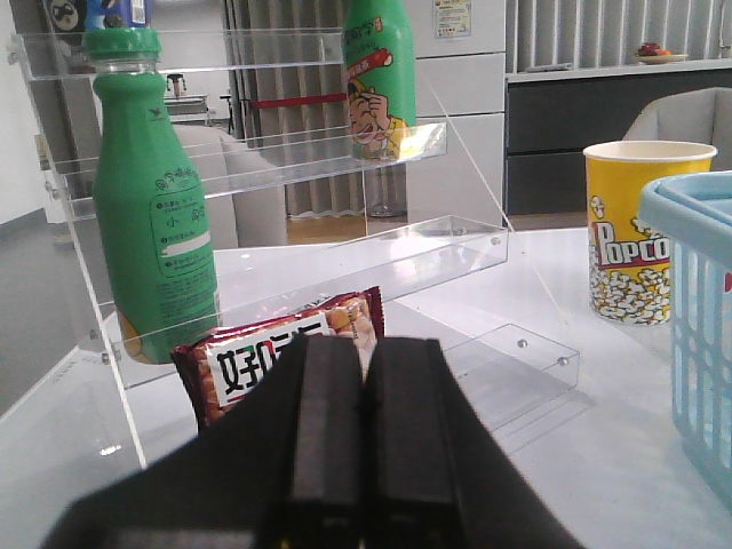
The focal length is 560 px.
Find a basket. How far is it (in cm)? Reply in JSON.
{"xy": [684, 206], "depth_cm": 32.3}
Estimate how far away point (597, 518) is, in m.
0.344
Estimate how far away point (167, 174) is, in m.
0.336
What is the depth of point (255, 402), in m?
0.087
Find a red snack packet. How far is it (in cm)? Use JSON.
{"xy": [222, 366], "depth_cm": 32.8}
